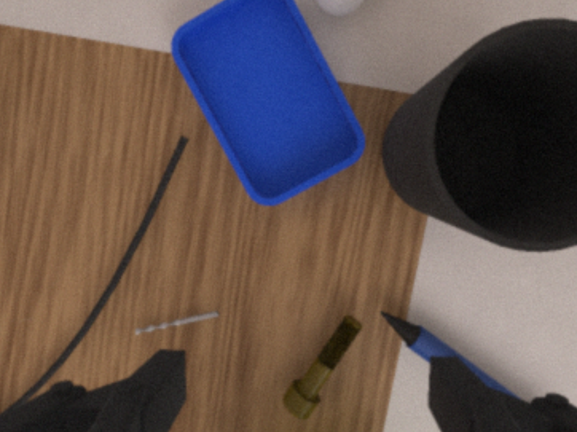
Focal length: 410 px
The fingertips would draw level with the tray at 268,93 after a forward move of 0.114 m.
Relative to the gripper's fingertips, the mug at 533,136 is positioned 0.110 m right, 0.077 m up and 0.091 m forward.
The distance from the fingertips to the point at 193,348 is 0.143 m.
For the fingers to line up with the drill bit, the hand should shift 0.074 m left.
In the gripper frame, the vertical correction needed to align with the tray is 0.103 m up.
Depth-wise, along the approach, the point at 160,216 lies in front of the fingers by 0.119 m.
The distance from the fingertips to the bolt is 0.112 m.
